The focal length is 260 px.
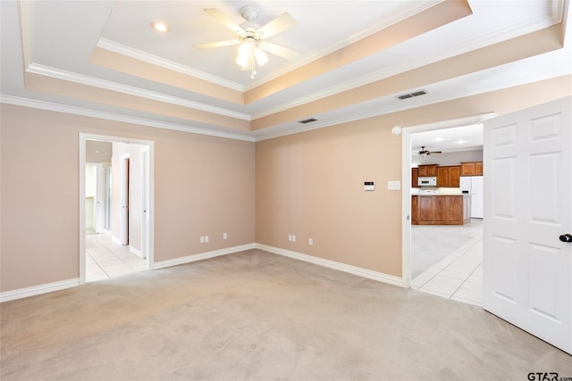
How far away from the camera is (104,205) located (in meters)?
8.16

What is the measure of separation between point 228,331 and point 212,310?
1.75 feet

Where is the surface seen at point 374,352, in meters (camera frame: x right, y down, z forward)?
(0.76, 1.40, 2.22)

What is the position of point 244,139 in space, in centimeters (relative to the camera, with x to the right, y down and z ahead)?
(-95, -116, 585)

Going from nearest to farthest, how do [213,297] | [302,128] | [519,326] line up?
[519,326] → [213,297] → [302,128]

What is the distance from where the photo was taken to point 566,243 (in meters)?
2.24

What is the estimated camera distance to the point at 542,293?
7.88ft

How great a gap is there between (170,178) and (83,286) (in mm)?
2073

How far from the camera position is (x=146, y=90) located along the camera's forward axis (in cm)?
378

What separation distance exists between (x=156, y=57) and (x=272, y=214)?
3.55 metres

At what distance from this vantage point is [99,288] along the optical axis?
11.9 feet

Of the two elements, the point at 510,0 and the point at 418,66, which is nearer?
the point at 510,0

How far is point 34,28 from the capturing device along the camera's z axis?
2291mm

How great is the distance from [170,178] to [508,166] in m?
4.92

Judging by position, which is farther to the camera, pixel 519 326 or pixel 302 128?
pixel 302 128

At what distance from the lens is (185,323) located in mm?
2686

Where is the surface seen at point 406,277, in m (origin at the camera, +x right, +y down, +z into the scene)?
(1.70, 1.23, 3.63)

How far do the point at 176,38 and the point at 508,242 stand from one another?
4302 mm

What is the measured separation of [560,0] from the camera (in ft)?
6.47

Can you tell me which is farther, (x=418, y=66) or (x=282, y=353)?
(x=418, y=66)

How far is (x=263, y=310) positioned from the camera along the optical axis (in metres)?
2.96

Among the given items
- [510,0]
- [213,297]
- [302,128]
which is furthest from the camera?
[302,128]

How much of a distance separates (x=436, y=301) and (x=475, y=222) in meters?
8.57
